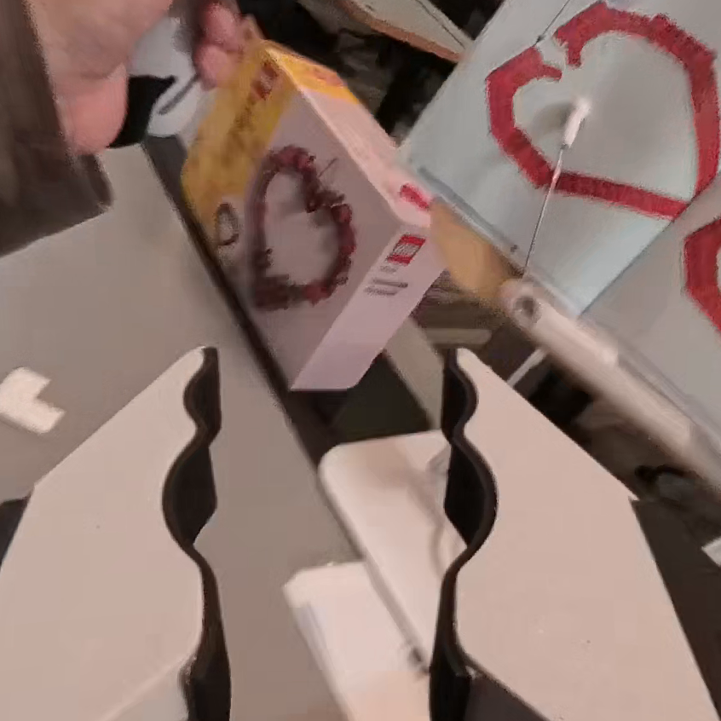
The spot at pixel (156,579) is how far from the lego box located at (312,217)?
Somewhere around 38.6 centimeters.
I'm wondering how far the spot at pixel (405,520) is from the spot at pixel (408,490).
Looks like 2.6 centimeters.
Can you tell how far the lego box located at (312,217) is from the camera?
Close to 44.7 centimeters.
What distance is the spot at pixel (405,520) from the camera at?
About 42.4 centimeters from the camera.
